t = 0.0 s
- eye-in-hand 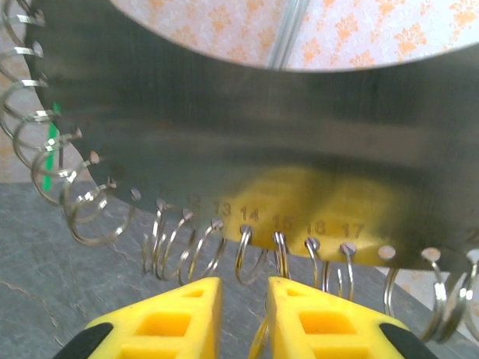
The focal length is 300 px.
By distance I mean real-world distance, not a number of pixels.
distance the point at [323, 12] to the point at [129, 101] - 0.735 m
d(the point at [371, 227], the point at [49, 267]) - 0.398 m
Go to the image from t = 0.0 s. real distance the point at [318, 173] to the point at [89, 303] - 0.348 m
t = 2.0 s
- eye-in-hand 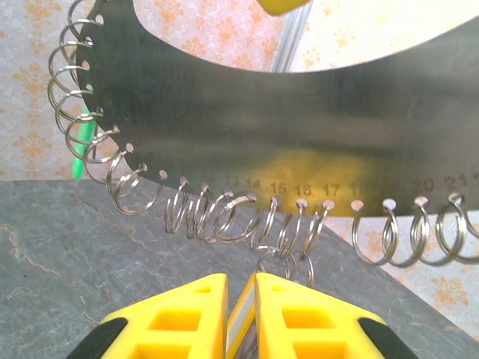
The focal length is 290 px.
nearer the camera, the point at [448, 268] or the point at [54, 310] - the point at [54, 310]
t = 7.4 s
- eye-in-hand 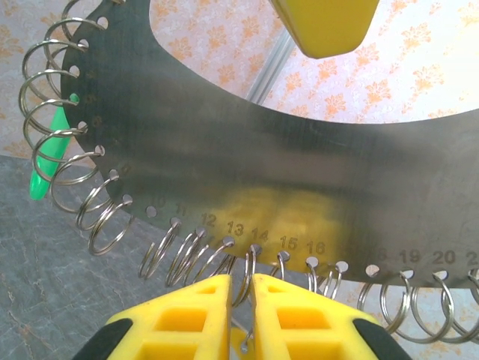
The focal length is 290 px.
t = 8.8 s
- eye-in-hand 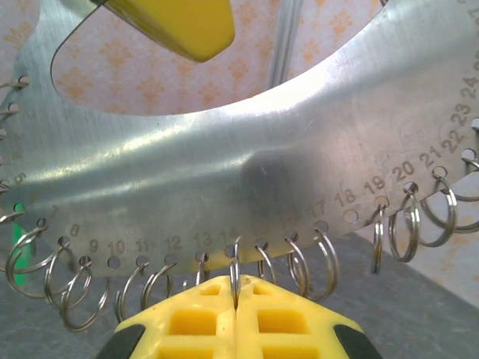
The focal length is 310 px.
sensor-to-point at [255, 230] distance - 0.103 m
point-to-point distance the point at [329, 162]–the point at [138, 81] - 0.603 m
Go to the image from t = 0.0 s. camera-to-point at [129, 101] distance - 0.088 m
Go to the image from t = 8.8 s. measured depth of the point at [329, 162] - 0.103 m
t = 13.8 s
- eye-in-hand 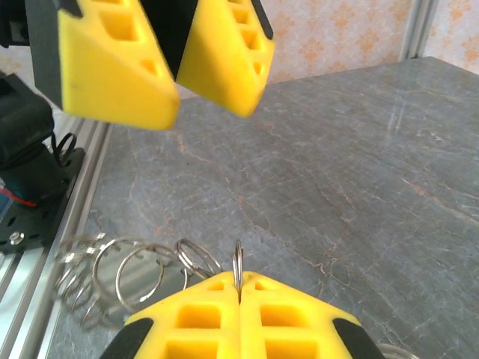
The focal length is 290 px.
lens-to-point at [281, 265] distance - 0.280 m
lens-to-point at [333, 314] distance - 0.065 m
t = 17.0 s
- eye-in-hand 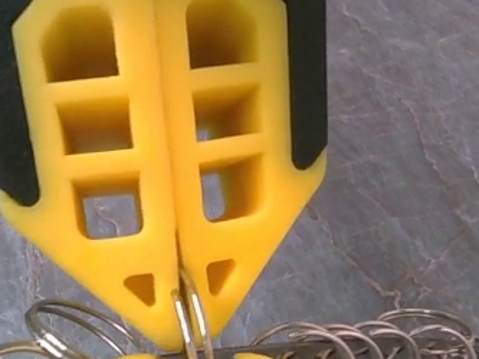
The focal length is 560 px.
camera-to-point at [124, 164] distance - 0.082 m
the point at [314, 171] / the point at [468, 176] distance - 0.263 m
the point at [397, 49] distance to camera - 0.406 m
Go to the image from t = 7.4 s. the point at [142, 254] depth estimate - 0.448 m
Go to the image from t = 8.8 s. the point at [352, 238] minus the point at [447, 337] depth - 0.215 m
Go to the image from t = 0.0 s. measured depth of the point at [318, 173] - 0.076 m
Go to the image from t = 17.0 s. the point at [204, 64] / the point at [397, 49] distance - 0.338 m
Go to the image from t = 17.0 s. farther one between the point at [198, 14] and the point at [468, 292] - the point at [468, 292]
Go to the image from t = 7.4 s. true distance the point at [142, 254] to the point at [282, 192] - 0.407 m
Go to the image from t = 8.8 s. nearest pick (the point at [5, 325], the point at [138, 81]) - the point at [5, 325]
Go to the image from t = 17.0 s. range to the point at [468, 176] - 0.327 m
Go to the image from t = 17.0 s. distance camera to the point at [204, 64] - 0.098 m
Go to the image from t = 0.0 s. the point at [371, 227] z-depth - 0.076 m
